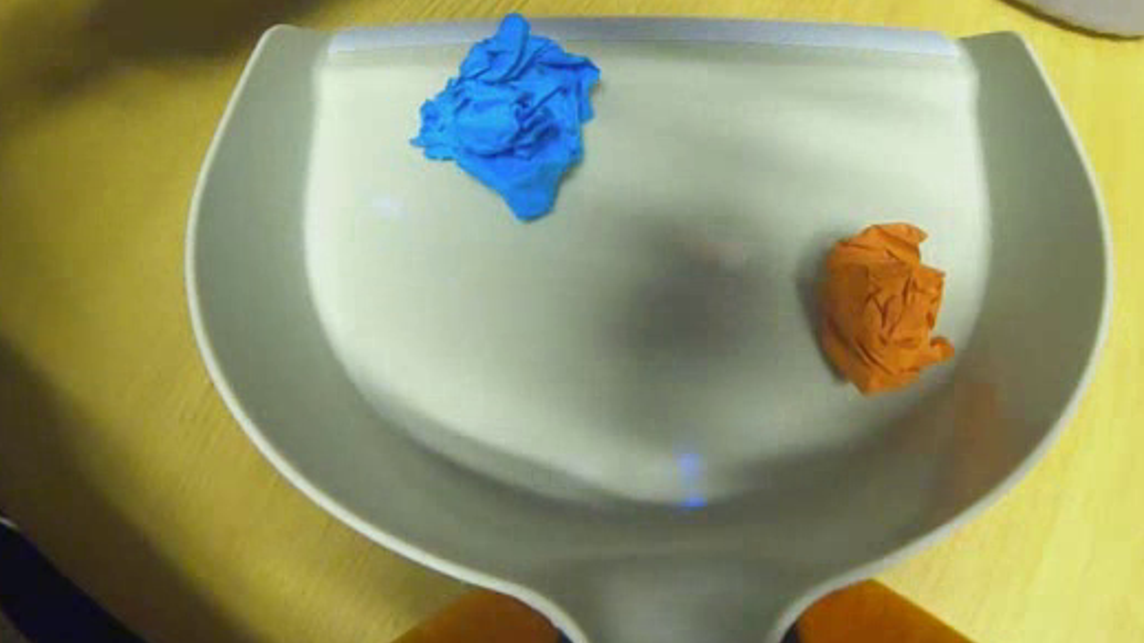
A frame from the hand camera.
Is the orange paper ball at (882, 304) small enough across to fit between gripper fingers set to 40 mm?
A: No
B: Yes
B
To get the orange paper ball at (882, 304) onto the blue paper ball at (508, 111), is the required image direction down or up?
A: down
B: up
B
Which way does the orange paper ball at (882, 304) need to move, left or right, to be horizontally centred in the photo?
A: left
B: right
A
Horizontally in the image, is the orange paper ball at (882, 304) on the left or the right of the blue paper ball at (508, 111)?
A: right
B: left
A
